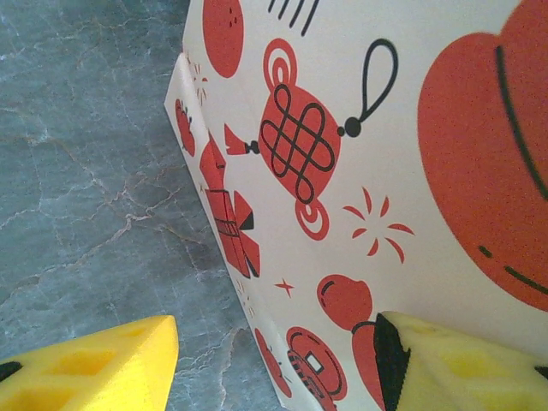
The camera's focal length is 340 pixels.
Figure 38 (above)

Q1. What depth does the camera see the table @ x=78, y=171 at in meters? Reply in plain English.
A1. Relative to the camera, the table @ x=78, y=171 sits at a depth of 0.19 metres.

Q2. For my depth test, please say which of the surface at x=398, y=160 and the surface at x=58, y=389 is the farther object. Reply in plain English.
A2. Of the surface at x=398, y=160 and the surface at x=58, y=389, the one sitting further away is the surface at x=398, y=160.

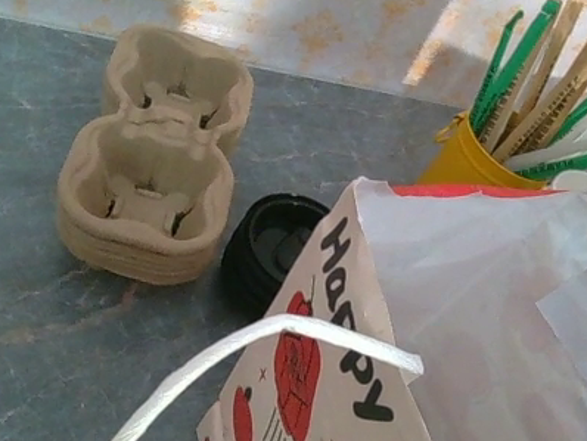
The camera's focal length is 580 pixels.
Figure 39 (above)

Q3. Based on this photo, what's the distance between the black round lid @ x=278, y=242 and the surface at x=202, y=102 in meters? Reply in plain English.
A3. The distance from the black round lid @ x=278, y=242 to the surface at x=202, y=102 is 0.15 metres.

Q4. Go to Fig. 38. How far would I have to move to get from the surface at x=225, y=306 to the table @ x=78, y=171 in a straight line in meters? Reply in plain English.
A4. The distance of the surface at x=225, y=306 from the table @ x=78, y=171 is about 0.12 metres.

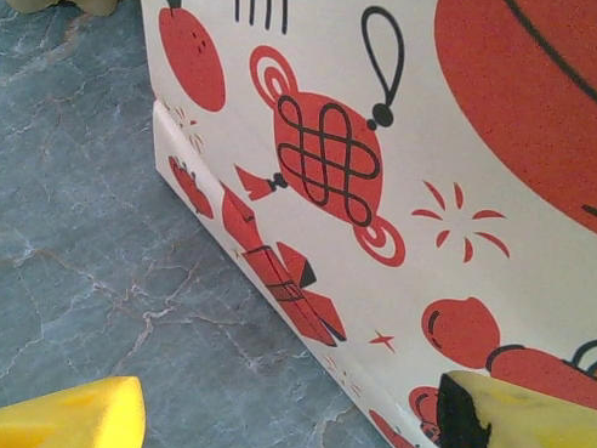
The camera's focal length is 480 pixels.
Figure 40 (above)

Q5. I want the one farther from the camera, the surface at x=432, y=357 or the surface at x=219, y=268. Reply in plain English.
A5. Comparing how far the surface at x=432, y=357 and the surface at x=219, y=268 are from the camera, the farther is the surface at x=219, y=268.

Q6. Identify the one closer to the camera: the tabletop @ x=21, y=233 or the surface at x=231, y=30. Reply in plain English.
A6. Comparing the tabletop @ x=21, y=233 with the surface at x=231, y=30, the nearer to the camera is the surface at x=231, y=30.

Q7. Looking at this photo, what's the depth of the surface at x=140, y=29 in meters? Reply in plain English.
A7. Measured from the camera, the surface at x=140, y=29 is 0.29 metres away.

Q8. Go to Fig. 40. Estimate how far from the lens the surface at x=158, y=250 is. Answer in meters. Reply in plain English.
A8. From the lens, the surface at x=158, y=250 is about 0.24 metres away.

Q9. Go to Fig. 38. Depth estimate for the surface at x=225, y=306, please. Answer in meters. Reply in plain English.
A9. From the lens, the surface at x=225, y=306 is about 0.21 metres away.

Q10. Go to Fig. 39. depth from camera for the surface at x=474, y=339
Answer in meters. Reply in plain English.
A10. The distance from the camera to the surface at x=474, y=339 comes out to 0.28 metres.

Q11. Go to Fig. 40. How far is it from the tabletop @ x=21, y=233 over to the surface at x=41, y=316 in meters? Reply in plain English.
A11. The distance of the tabletop @ x=21, y=233 from the surface at x=41, y=316 is about 0.04 metres.

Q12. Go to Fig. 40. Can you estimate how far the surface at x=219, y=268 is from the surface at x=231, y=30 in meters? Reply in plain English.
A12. The straight-line distance between the surface at x=231, y=30 and the surface at x=219, y=268 is 0.13 metres.

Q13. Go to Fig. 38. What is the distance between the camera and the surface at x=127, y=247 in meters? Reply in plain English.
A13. From where the picture was taken, the surface at x=127, y=247 is about 0.20 metres away.

